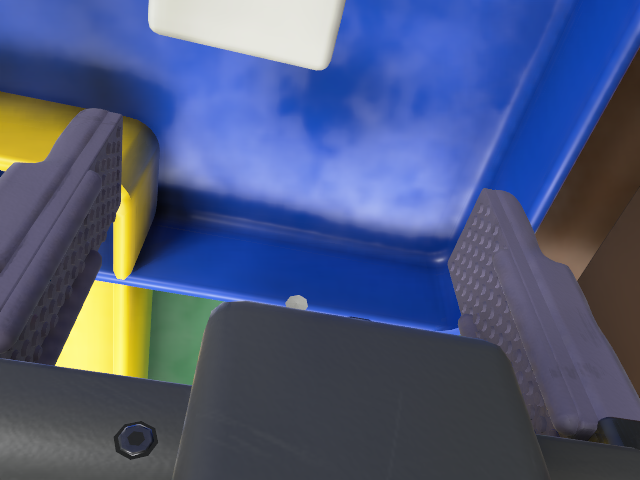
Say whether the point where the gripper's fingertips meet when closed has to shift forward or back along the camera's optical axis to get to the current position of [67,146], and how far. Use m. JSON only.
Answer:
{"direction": "back", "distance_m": 0.032}

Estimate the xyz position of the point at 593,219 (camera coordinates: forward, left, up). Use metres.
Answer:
(0.302, -0.144, 0.011)

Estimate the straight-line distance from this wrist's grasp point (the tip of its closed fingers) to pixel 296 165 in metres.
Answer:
0.130

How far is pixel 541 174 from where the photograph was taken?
235mm

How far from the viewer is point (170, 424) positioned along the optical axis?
2.67 inches

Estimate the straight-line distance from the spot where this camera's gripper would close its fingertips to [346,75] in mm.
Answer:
118

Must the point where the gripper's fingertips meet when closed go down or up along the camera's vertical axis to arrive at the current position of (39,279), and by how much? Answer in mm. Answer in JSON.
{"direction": "down", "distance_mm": 19}

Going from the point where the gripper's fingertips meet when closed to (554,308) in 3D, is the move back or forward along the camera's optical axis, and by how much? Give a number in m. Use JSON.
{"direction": "back", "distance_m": 0.039}

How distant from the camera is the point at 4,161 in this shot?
226mm

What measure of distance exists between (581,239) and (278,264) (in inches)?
6.44

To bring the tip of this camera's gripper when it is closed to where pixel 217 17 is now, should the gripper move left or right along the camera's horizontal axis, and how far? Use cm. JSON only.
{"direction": "left", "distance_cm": 2.5}

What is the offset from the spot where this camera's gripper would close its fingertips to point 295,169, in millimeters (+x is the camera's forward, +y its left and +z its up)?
(129, 7, 23)

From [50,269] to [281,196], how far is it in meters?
0.201

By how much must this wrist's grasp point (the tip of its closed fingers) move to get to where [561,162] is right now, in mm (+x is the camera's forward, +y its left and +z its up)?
(67, -100, 18)

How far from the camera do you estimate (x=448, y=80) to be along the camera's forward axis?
0.258 meters

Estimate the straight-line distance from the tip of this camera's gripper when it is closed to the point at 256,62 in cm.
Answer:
11.9

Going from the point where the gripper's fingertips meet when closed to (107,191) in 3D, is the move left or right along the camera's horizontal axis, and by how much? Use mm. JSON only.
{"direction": "left", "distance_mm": 46}

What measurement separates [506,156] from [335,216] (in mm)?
90

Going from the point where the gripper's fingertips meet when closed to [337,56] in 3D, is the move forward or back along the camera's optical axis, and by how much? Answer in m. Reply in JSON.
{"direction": "forward", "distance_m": 0.094}

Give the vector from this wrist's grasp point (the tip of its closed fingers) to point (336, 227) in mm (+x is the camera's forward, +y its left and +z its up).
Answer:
(150, -14, -6)
